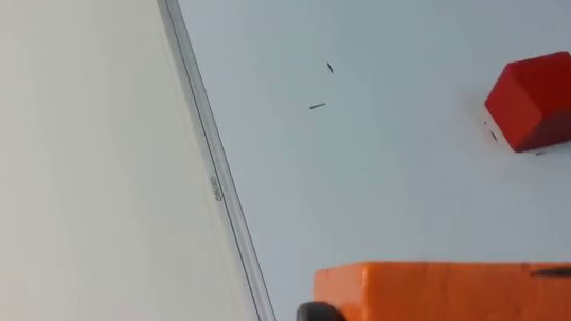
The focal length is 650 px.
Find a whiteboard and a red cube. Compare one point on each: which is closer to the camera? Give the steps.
Whiteboard: at (353, 33), depth ≈ 56.4 cm
Red cube: at (530, 97), depth ≈ 46.3 cm
Compare the depths: 46.3 < 56.4
Closer: red cube
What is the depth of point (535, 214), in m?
0.471
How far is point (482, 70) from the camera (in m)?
0.543
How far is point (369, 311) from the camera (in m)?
0.103
